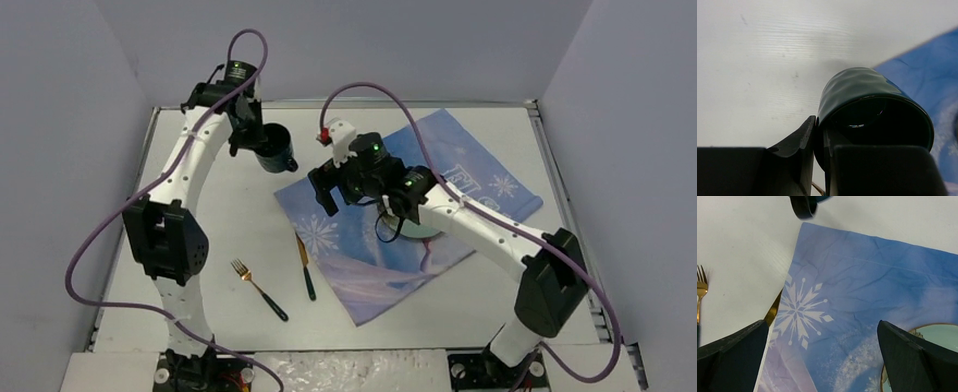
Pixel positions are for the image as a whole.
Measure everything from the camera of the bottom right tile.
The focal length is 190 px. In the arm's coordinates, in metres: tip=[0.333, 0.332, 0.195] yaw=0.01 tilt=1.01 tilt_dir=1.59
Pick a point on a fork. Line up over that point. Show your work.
Fork: pixel (697, 303)
Going straight down, the gripper lands at: (824, 325)
Error right in the picture ≈ -0.233 m
Error up in the picture ≈ 0.039 m
Picture right, in the arm's axes = (cos(yaw), sin(yaw)) = (cos(0.01), sin(0.01)) = (1.000, 0.010)
Picture up, in the arm's axes = (-sin(yaw), cos(yaw)) = (-0.010, 1.000)
Move = error right · picture right + error up · picture up = -0.233 · (1.000, 0.010) + 0.039 · (-0.010, 1.000) = (-0.233, 0.037) m
Goal = tip + move = (0.333, 0.332) + (-0.233, 0.037) = (0.100, 0.369) m
Distance to move = √((-0.233)² + 0.037²) = 0.236 m
Already lined up (within 0.02 m)? 0.236 ≥ 0.02, so no
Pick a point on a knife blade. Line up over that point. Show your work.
Knife blade: pixel (772, 310)
Going straight down, the gripper lands at: (824, 325)
Error right in the picture ≈ -0.093 m
Error up in the picture ≈ 0.026 m
Picture right, in the arm's axes = (cos(yaw), sin(yaw)) = (cos(0.01), sin(0.01)) = (1.000, 0.010)
Picture up, in the arm's axes = (-sin(yaw), cos(yaw)) = (-0.010, 1.000)
Move = error right · picture right + error up · picture up = -0.093 · (1.000, 0.010) + 0.026 · (-0.010, 1.000) = (-0.093, 0.025) m
Goal = tip + move = (0.333, 0.332) + (-0.093, 0.025) = (0.240, 0.357) m
Distance to move = √((-0.093)² + 0.025²) = 0.096 m
Already lined up (within 0.02 m)? 0.096 ≥ 0.02, so no
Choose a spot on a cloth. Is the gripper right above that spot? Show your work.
Cloth: pixel (861, 293)
Going straight down, the gripper lands at: (824, 325)
Error right in the picture ≈ 0.066 m
Error up in the picture ≈ 0.055 m
Picture right, in the arm's axes = (cos(yaw), sin(yaw)) = (cos(0.01), sin(0.01)) = (1.000, 0.010)
Picture up, in the arm's axes = (-sin(yaw), cos(yaw)) = (-0.010, 1.000)
Move = error right · picture right + error up · picture up = 0.066 · (1.000, 0.010) + 0.055 · (-0.010, 1.000) = (0.065, 0.056) m
Goal = tip + move = (0.333, 0.332) + (0.065, 0.056) = (0.398, 0.388) m
Distance to move = √(0.065² + 0.056²) = 0.086 m
Lined up (within 0.02 m)? 0.086 ≥ 0.02, so no
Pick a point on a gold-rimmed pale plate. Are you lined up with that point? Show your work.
Gold-rimmed pale plate: pixel (950, 337)
Going straight down, the gripper lands at: (824, 325)
Error right in the picture ≈ 0.214 m
Error up in the picture ≈ -0.021 m
Picture right, in the arm's axes = (cos(yaw), sin(yaw)) = (cos(0.01), sin(0.01)) = (1.000, 0.010)
Picture up, in the arm's axes = (-sin(yaw), cos(yaw)) = (-0.010, 1.000)
Move = error right · picture right + error up · picture up = 0.214 · (1.000, 0.010) + (-0.021) · (-0.010, 1.000) = (0.214, -0.019) m
Goal = tip + move = (0.333, 0.332) + (0.214, -0.019) = (0.547, 0.313) m
Distance to move = √(0.214² + (-0.019)²) = 0.215 m
Lined up (within 0.02 m)? 0.215 ≥ 0.02, so no
